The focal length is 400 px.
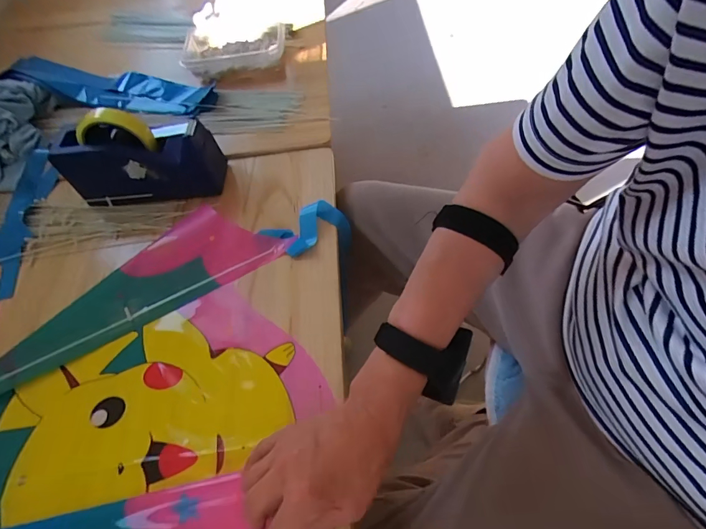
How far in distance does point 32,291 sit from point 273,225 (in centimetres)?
32.6

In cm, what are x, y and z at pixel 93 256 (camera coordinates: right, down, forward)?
(-35.4, -1.1, 54.5)

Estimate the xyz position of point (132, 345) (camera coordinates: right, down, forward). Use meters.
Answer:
(-0.257, 0.095, 0.465)

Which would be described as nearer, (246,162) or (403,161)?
(246,162)

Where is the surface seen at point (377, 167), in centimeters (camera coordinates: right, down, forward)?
(8.5, -33.6, 138.4)

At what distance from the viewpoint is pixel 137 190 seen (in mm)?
559

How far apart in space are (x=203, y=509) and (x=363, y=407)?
0.191 metres

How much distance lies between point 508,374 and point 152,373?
0.408 metres

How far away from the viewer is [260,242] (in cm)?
51.7

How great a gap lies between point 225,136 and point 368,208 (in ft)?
0.853

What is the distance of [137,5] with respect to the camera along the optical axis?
3.295ft

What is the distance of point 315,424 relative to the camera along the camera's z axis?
316 mm

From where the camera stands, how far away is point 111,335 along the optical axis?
472mm

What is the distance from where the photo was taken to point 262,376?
1.410 ft

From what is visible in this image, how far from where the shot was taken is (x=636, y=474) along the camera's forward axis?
31.8 centimetres

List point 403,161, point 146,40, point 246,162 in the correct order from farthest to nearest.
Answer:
point 403,161, point 146,40, point 246,162

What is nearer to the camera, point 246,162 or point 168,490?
point 168,490

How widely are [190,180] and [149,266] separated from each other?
13.4 centimetres

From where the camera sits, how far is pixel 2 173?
0.627m

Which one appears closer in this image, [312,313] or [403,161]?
[312,313]

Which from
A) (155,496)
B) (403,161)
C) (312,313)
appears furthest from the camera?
(403,161)

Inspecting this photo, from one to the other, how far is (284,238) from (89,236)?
27.6cm

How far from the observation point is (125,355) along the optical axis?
0.460m
